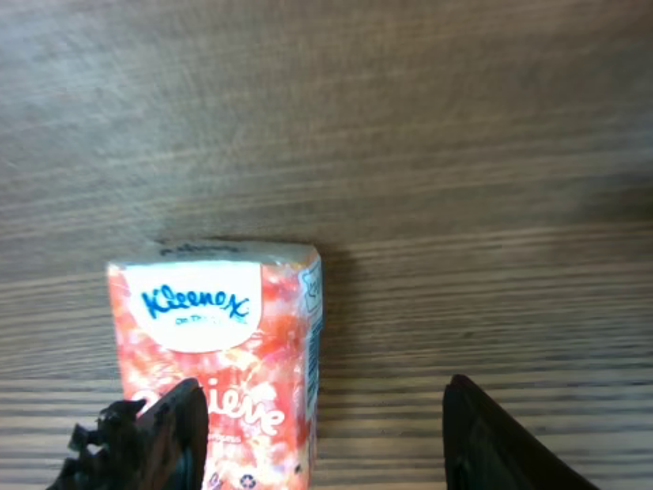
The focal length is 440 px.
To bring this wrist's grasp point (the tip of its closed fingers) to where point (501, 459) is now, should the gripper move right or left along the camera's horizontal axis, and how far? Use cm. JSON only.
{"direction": "right", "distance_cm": 2.5}

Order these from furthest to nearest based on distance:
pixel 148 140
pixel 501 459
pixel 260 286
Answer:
pixel 148 140 > pixel 260 286 > pixel 501 459

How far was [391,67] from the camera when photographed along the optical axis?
0.123 m

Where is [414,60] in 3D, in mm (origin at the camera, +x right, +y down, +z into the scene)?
(24, -51, 122)

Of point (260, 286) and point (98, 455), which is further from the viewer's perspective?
point (260, 286)

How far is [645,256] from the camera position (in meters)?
0.128

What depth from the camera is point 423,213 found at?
0.431ft

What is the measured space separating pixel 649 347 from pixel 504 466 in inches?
4.09

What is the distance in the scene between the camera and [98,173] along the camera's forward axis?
0.140m

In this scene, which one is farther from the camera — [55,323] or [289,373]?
[55,323]

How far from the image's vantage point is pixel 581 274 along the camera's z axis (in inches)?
5.15

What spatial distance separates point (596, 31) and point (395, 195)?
0.224 feet

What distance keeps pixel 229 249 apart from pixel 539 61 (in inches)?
3.96

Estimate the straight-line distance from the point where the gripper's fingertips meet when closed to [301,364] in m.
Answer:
0.029

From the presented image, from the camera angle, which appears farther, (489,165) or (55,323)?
(55,323)

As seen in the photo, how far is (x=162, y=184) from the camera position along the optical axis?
5.44 inches

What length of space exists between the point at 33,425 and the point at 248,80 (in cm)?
14.9

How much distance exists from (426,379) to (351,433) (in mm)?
33

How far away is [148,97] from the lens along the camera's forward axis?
0.436ft

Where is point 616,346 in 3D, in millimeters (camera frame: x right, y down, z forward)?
(90, 31, 135)

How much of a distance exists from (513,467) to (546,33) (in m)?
0.110

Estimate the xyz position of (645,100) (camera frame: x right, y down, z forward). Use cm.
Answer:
(8.7, -3.9, 11.8)

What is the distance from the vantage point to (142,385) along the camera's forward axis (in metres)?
0.125

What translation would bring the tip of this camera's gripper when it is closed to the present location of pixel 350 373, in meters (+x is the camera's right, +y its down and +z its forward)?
(0.008, 0.009, 0.051)

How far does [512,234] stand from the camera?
130 millimetres

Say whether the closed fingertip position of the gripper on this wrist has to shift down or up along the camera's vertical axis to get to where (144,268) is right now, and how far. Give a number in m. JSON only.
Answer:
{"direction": "up", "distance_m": 0.027}

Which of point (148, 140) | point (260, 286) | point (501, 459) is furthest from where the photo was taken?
point (148, 140)
